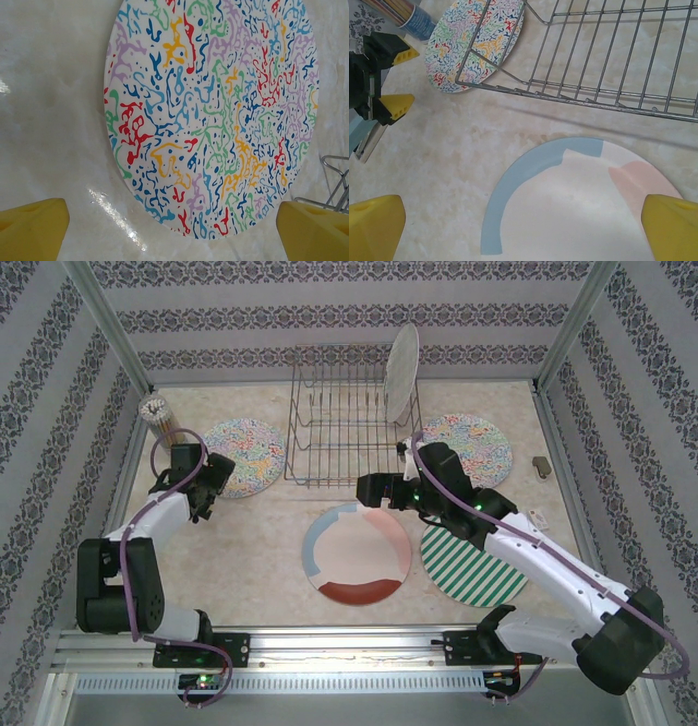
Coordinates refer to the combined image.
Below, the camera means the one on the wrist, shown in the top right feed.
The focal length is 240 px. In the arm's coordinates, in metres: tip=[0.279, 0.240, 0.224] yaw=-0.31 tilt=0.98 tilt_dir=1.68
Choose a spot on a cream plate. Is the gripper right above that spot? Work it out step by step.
Cream plate: at (571, 202)
Going straight down, the gripper lands at: (624, 215)
Offset right in the picture ≈ -0.057 m
Offset up in the picture ≈ 0.014 m
Picture right, in the arm's axes = (cos(yaw), sin(yaw)) = (cos(-0.31), sin(-0.31)) = (0.952, -0.305)
Picture up, in the arm's axes = (-sin(yaw), cos(yaw)) = (0.305, 0.952)
Move = offset right × picture right + offset up × picture up = -0.057 × (0.952, -0.305) + 0.014 × (0.305, 0.952) = (-0.050, 0.031) m
New position = tip + move = (0.279, 0.240) + (-0.050, 0.031) = (0.229, 0.271) m
Length of the move = √((-0.050)² + 0.031²) = 0.059 m
Lined up (within 0.02 m)? 0.059 ≥ 0.02, so no
